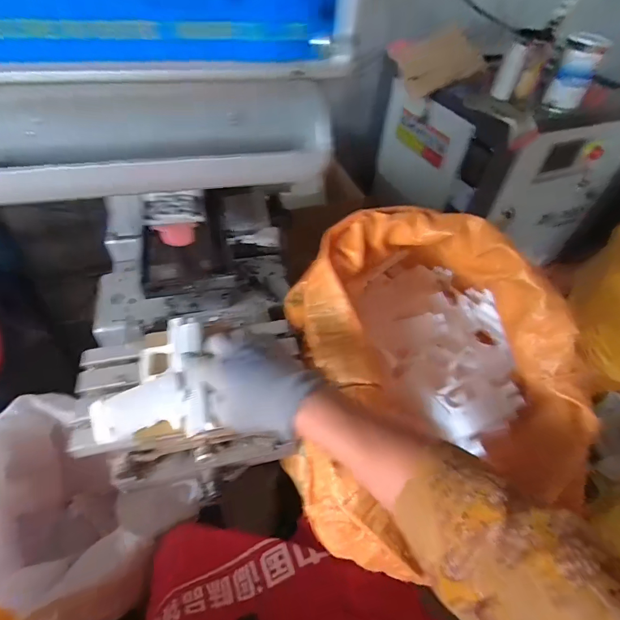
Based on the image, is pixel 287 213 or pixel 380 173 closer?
pixel 287 213

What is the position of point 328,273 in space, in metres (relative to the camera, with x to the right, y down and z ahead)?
(0.022, -0.045, 0.464)

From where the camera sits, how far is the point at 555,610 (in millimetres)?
224

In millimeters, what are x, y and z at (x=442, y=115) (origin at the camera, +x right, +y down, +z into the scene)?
(396, -584, 1141)

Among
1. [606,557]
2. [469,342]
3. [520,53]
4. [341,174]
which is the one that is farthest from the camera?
[341,174]

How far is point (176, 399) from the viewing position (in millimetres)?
370

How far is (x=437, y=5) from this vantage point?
1.312 m

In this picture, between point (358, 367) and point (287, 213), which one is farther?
point (287, 213)

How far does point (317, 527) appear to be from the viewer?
1.272ft

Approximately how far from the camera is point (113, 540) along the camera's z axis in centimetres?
62.3

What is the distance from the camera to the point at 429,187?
4.449ft

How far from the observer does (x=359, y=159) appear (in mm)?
1763

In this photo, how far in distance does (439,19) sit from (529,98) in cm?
58.1

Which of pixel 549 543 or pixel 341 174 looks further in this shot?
pixel 341 174

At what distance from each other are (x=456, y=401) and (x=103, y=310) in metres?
0.533

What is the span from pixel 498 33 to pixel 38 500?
1.750 m

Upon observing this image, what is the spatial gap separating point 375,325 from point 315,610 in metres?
0.411

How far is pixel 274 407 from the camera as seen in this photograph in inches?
12.04

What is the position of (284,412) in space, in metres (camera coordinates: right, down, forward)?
(-0.020, 0.081, 0.301)

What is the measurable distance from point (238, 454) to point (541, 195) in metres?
1.528

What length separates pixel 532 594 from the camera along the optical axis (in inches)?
9.26

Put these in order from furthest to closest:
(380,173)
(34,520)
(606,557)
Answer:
1. (380,173)
2. (34,520)
3. (606,557)

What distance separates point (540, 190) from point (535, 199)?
0.035 m
